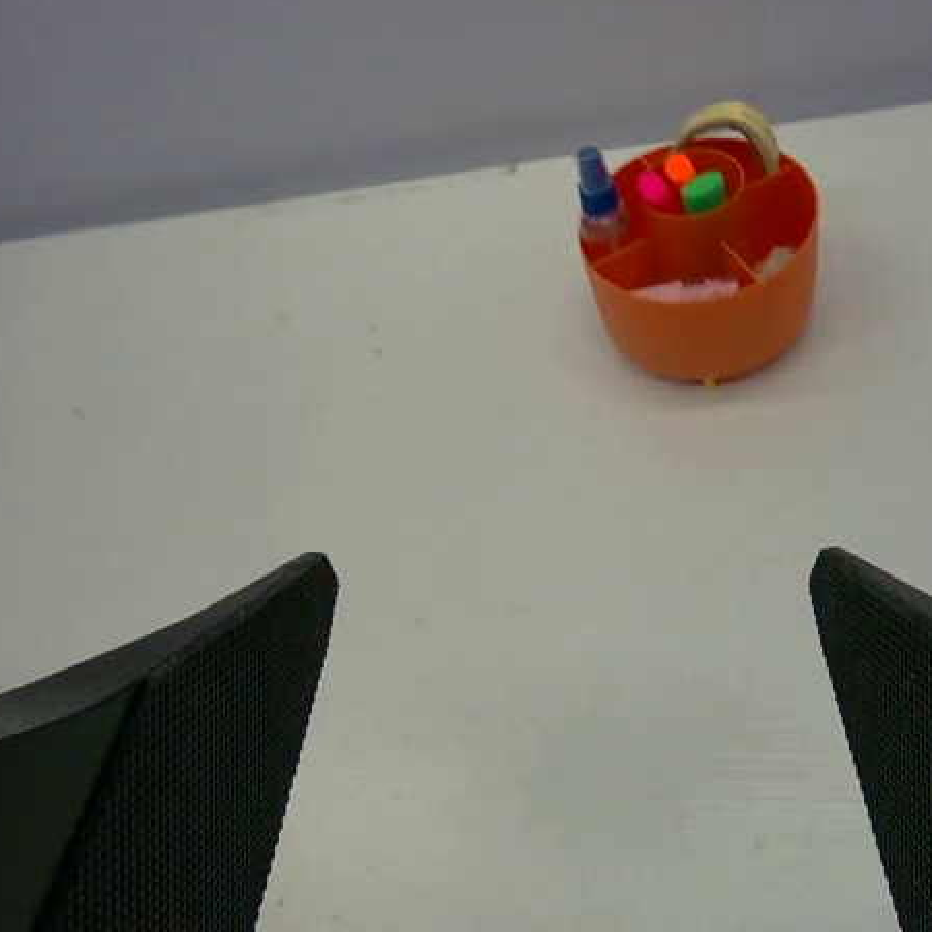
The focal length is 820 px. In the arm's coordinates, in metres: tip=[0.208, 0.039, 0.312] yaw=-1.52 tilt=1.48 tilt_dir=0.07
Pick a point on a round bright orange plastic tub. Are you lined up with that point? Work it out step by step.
Round bright orange plastic tub: pixel (703, 313)
Spot straight below the gripper: (722, 827)
Error right in the picture ≈ 0.020 m (measured in the arm's xy plane; from this camera angle, the point appears left of the landing spot)
Error up in the picture ≈ 0.261 m
Picture right, in the arm's axes = (cos(yaw), sin(yaw)) = (cos(-1.52), sin(-1.52)) = (0.051, -0.999)
Picture up, in the arm's axes = (-sin(yaw), cos(yaw)) = (0.999, 0.051)
Move = error right * picture right + error up * picture up = 0.020 * (0.051, -0.999) + 0.261 * (0.999, 0.051) = (0.262, -0.007) m
New position = tip + move = (0.208, 0.039) + (0.262, -0.007) = (0.470, 0.032) m
Distance to move = sqrt(0.262^2 + (-0.007)^2) = 0.262 m
Lined up (within 0.02 m)? 0.262 >= 0.02, so no
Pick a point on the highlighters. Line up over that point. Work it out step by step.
Highlighters: pixel (707, 193)
Spot straight below the gripper: (722, 827)
Error right in the picture ≈ 0.032 m
Error up in the picture ≈ 0.311 m
Picture right, in the arm's axes = (cos(yaw), sin(yaw)) = (cos(-1.52), sin(-1.52)) = (0.051, -0.999)
Picture up, in the arm's axes = (-sin(yaw), cos(yaw)) = (0.999, 0.051)
Move = error right * picture right + error up * picture up = 0.032 * (0.051, -0.999) + 0.311 * (0.999, 0.051) = (0.312, -0.016) m
New position = tip + move = (0.208, 0.039) + (0.312, -0.016) = (0.520, 0.023) m
Distance to move = sqrt(0.312^2 + (-0.016)^2) = 0.312 m
Lined up to begin with (within 0.02 m)? 0.312 >= 0.02, so no
